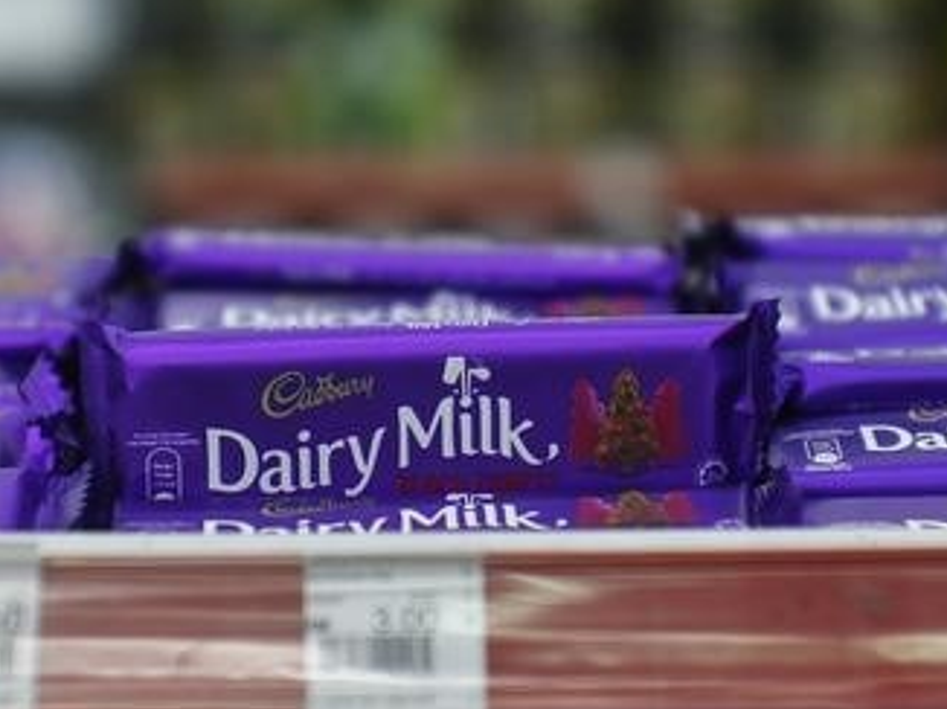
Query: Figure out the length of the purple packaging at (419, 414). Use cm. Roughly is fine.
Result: 20 cm.
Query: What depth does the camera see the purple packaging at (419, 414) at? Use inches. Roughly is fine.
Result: 43 in.
